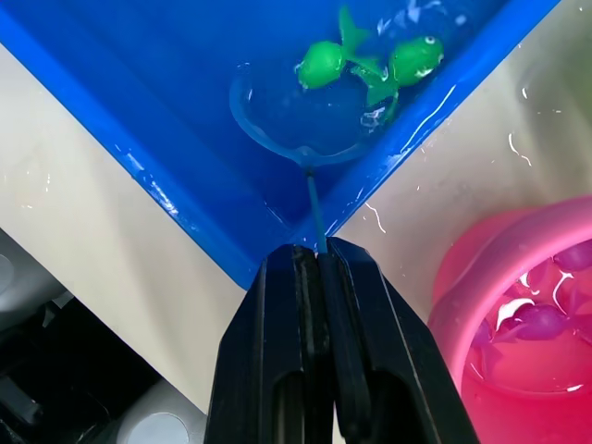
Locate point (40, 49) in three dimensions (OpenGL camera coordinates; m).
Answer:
(-0.084, 0.056, -0.117)

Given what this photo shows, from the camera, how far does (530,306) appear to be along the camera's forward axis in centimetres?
17.1

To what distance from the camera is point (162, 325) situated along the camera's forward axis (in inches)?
9.01

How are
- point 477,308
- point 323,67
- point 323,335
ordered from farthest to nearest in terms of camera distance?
point 323,67 > point 477,308 > point 323,335

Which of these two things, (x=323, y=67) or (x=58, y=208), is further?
(x=58, y=208)

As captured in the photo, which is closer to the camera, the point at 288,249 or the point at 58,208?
the point at 288,249

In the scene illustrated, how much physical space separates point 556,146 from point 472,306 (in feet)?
0.375

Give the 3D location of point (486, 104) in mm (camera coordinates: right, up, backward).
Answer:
(92, 56, -174)

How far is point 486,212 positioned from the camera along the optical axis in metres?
0.181

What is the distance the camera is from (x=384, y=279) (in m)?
0.070

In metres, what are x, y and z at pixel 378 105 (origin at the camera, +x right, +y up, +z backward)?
(0.037, 0.051, -0.164)

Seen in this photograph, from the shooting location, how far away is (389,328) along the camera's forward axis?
6.1 centimetres

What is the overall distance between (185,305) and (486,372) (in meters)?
0.169

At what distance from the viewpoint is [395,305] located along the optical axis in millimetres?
65

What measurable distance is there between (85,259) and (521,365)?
25.8cm

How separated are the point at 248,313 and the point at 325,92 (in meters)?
0.126

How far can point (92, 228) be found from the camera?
228 millimetres

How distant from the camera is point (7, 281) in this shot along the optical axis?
38.2 centimetres

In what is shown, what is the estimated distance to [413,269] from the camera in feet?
0.625

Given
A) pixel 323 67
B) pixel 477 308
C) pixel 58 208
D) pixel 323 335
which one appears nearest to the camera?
pixel 323 335

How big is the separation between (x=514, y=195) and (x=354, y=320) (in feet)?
0.506

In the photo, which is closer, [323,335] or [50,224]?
[323,335]

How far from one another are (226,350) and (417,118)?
3.88 inches
